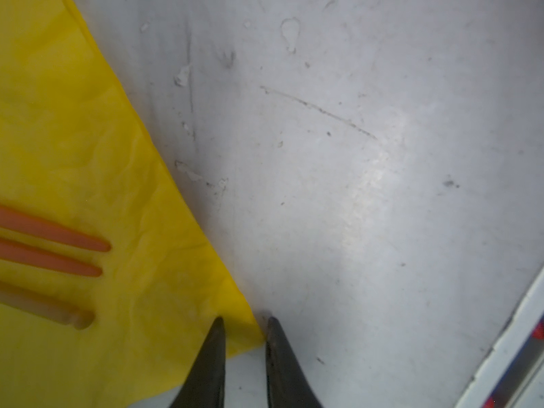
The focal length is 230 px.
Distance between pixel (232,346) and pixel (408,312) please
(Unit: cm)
7.2cm
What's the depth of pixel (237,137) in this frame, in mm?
85mm
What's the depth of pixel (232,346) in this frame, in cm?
9.8cm
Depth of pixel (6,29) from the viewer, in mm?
78mm
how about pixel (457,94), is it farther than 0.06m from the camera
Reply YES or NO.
YES
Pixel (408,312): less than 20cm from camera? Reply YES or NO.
YES
